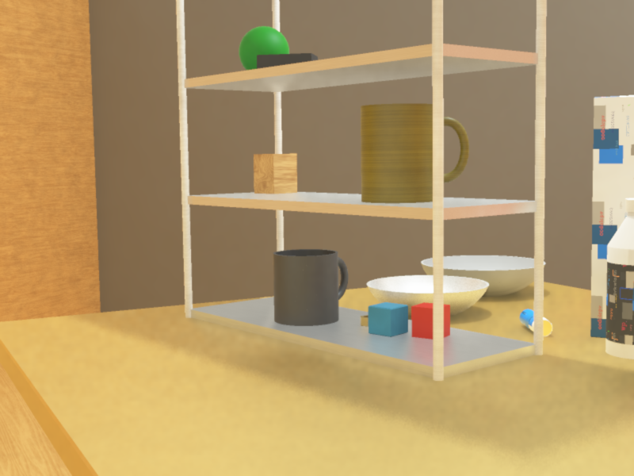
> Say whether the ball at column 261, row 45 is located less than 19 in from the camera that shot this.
No.
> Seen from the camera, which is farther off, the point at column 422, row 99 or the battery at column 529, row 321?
The point at column 422, row 99.
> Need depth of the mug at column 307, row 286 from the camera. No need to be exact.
42 in.
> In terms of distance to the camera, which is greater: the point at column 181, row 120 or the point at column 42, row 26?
The point at column 42, row 26.
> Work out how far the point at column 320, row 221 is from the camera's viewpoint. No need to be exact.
182 in.
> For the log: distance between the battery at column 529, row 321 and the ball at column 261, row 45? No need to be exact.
19 in.
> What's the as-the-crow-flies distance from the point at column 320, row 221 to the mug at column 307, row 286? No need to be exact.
140 in.
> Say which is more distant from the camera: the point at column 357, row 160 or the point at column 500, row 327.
The point at column 357, row 160.
